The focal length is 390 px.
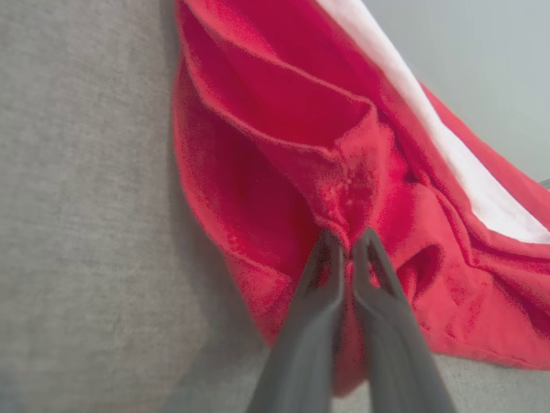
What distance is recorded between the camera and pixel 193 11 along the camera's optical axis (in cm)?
12.8

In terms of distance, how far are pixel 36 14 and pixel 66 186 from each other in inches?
1.70

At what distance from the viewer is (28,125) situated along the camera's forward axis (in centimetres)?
9.0

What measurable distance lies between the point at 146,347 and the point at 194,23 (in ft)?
0.324

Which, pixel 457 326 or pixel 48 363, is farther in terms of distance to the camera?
pixel 457 326

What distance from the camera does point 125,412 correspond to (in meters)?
0.081

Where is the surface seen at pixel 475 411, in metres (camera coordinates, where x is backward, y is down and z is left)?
(-0.166, 0.096, -0.092)

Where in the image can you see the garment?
(294, 143)

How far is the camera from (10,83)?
9.0 cm

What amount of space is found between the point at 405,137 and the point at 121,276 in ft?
0.376

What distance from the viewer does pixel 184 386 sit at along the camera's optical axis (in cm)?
9.0

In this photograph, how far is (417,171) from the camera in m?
0.161

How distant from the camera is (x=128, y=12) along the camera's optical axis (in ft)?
0.387

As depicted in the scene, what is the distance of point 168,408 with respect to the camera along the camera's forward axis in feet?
0.283

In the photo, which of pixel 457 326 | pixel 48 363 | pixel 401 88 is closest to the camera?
pixel 48 363

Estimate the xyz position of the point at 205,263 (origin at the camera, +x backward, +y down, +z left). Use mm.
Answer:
(-104, 14, 17)

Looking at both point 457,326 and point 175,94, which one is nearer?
point 175,94
